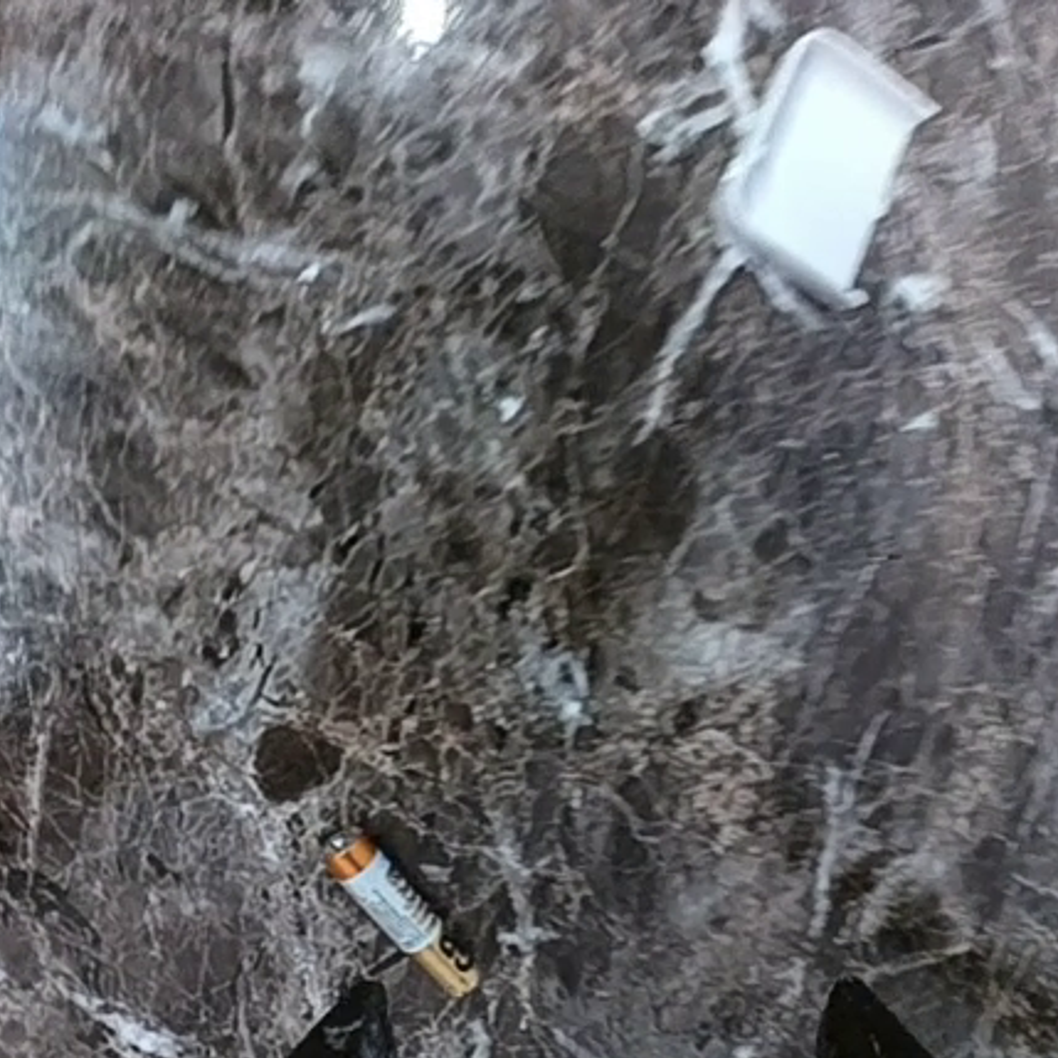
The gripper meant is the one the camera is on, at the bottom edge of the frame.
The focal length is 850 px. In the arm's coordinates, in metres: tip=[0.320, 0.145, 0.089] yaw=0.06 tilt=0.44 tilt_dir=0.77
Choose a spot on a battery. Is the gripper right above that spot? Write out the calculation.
Battery: at (356, 861)
Spot straight below the gripper: (478, 793)
Error right in the image ≈ -0.025 m
Error up in the image ≈ -0.007 m
Image right, in the arm's axes = (cos(yaw), sin(yaw)) = (cos(0.06), sin(0.06)) = (0.998, 0.060)
Image up, in the arm's axes = (-sin(yaw), cos(yaw)) = (-0.060, 0.998)
Move = error right × image right + error up × image up = -0.025 × (0.998, 0.060) + (-0.007) × (-0.060, 0.998) = (-0.025, -0.008) m
Goal = tip + move = (0.320, 0.145) + (-0.025, -0.008) = (0.295, 0.137) m
Length of the move = √((-0.025)² + (-0.008)²) = 0.026 m
Lined up (within 0.02 m)? 0.026 ≥ 0.02, so no
